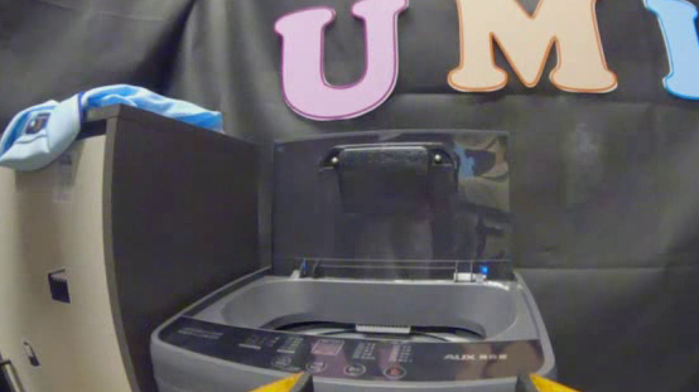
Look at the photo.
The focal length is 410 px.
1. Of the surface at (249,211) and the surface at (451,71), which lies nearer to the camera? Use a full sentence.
In the comparison between the surface at (249,211) and the surface at (451,71), the closer to the camera is the surface at (249,211).
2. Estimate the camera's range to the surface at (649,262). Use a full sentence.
Measured from the camera, the surface at (649,262) is 0.636 m away.
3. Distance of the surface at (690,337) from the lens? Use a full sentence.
The depth of the surface at (690,337) is 0.604 m.
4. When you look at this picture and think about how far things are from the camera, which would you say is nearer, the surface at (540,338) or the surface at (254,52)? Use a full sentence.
From the camera's viewpoint, the closer of the surface at (540,338) and the surface at (254,52) is the surface at (540,338).
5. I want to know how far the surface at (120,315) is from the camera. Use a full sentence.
From the lens, the surface at (120,315) is about 0.325 m away.
